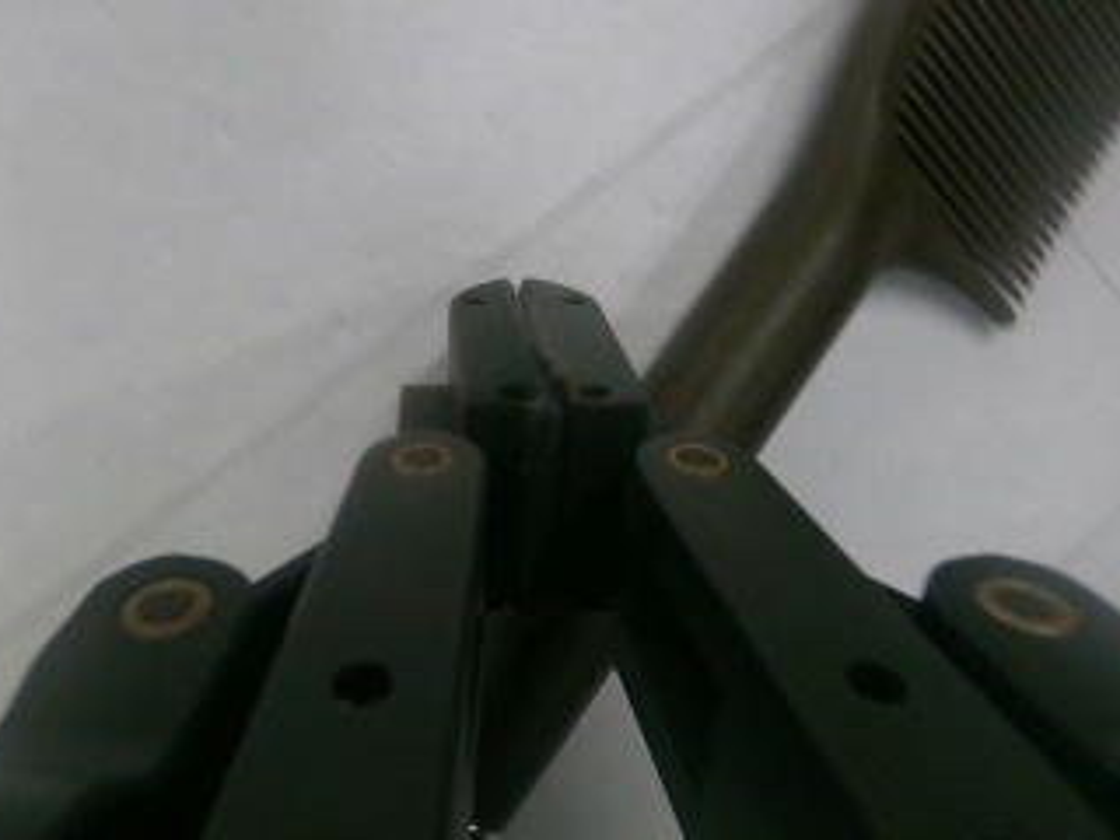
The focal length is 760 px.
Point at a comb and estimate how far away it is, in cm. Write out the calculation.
Location: (981, 92)
Endpoints: (810, 139), (1033, 271)
Apparent size = √((1033 - 810)² + (271 - 139)²) = 259 px
Physical size ≈ 4.3 cm
Distance from the camera = focal length · physical size / apparent size = 760 · 4.3 / 259 = 12.6 cm
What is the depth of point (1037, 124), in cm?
12.2
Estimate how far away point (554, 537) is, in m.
0.086
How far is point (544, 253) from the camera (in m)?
0.111
